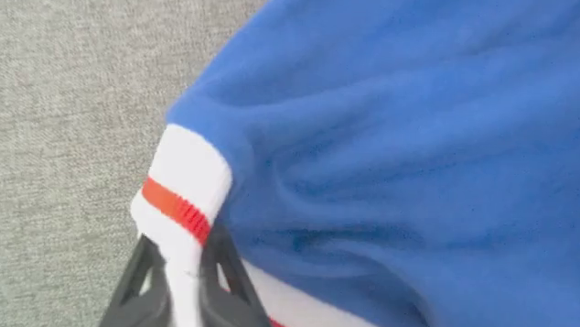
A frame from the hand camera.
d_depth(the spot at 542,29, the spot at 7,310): 4.1 centimetres
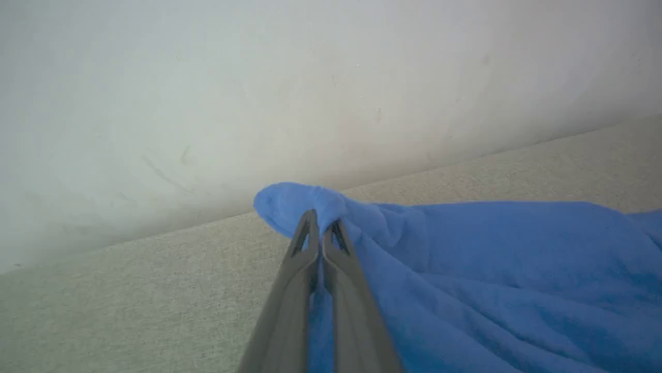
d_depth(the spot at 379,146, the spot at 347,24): 11.6 centimetres
